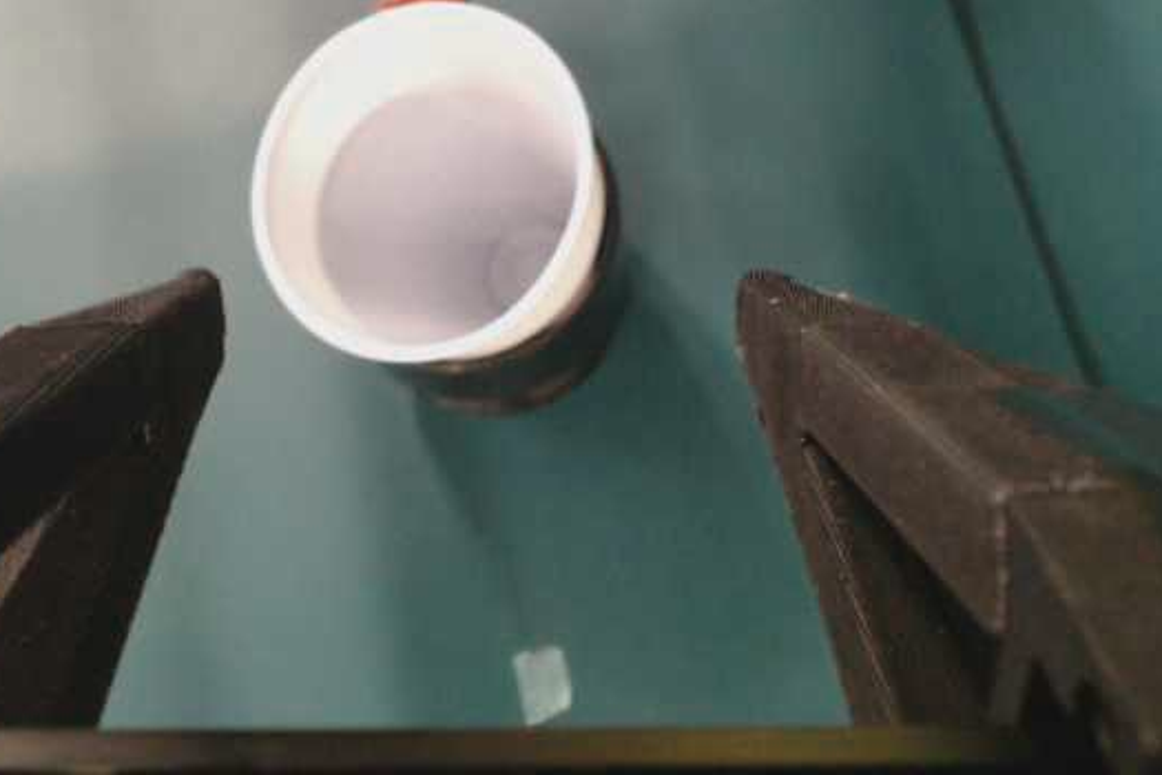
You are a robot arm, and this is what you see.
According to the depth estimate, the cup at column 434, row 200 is 0.35 m from the camera.
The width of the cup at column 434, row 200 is 0.08 m.
